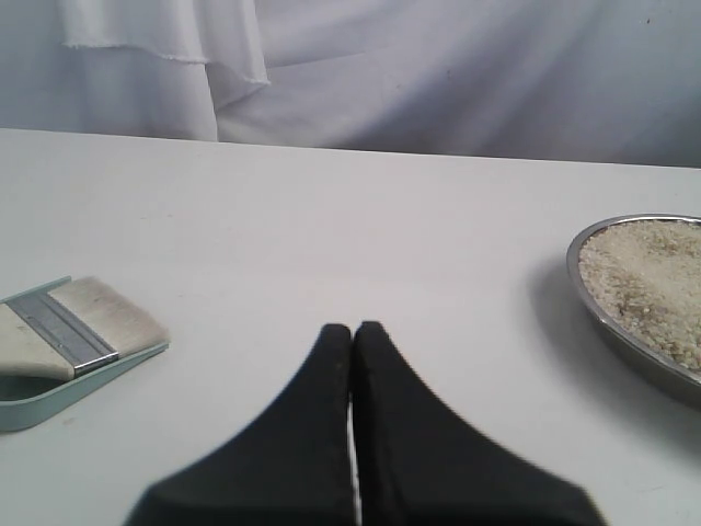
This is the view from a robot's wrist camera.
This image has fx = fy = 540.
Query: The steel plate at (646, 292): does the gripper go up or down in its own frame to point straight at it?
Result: Shift down.
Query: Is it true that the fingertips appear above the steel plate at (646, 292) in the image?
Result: No.
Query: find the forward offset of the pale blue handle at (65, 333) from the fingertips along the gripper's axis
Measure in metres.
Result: About 0.21 m along the axis.
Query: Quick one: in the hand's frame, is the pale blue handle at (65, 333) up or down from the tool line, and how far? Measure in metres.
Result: Shift 0.11 m down.
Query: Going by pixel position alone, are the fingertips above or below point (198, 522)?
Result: The fingertips appear above point (198, 522) in the image.
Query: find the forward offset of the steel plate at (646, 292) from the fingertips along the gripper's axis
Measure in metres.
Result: About 0.25 m along the axis.
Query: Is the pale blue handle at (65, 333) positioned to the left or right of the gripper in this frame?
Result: Left, as far as I can tell.
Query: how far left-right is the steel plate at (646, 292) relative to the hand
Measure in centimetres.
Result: Close to 21 cm right.
